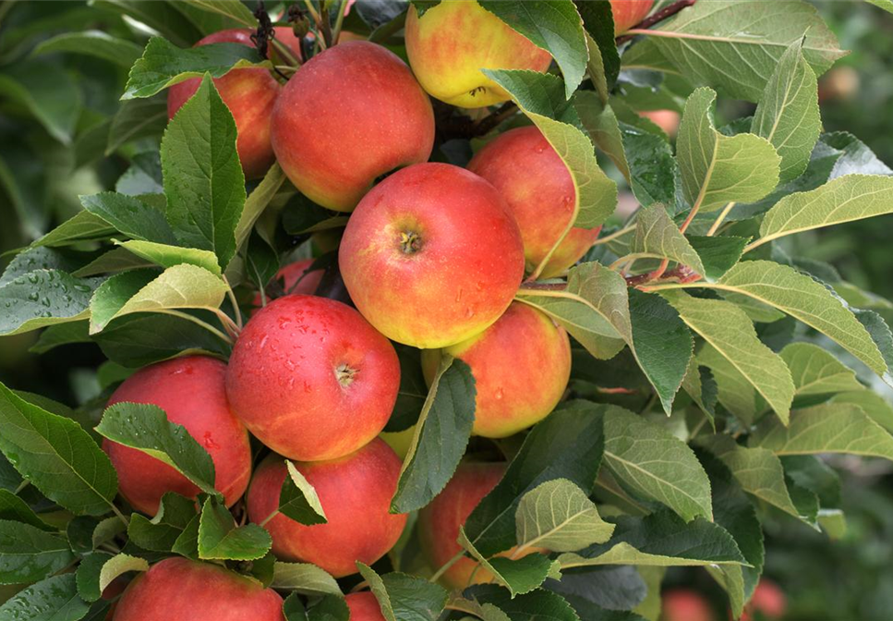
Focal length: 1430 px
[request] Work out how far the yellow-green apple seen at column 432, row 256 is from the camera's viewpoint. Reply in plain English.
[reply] 573 mm.
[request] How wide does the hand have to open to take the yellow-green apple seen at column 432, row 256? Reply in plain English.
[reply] Roughly 72 mm.
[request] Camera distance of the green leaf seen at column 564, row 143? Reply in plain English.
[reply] About 564 mm from the camera.
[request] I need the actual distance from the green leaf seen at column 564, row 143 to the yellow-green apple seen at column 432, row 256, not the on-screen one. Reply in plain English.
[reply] ~69 mm
